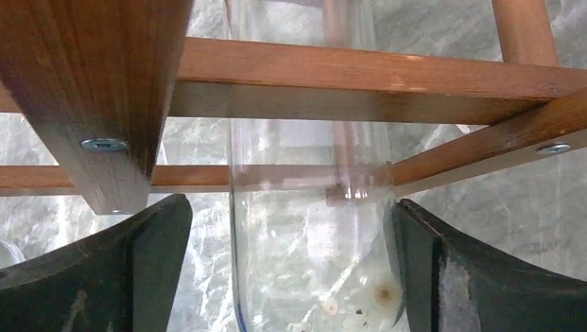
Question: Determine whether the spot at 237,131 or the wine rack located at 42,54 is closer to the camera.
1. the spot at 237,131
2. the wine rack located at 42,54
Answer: 2

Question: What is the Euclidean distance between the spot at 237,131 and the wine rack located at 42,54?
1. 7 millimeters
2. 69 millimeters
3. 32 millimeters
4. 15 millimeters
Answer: 2

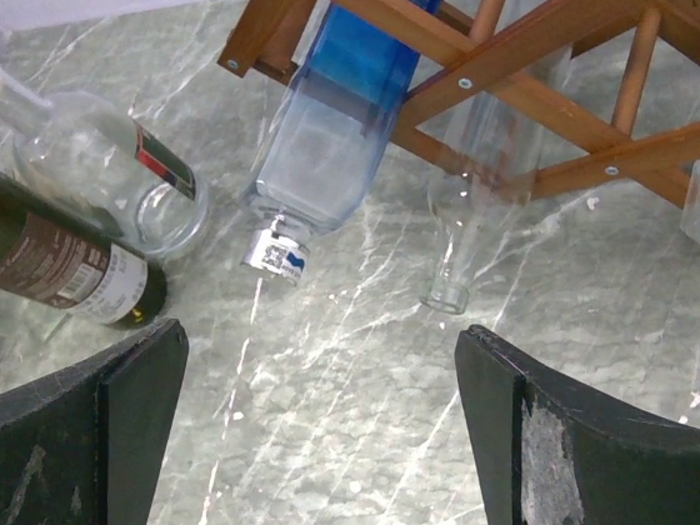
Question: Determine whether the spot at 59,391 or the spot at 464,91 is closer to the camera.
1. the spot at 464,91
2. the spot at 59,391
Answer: 2

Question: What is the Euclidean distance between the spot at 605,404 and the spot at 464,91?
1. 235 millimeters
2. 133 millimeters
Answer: 1

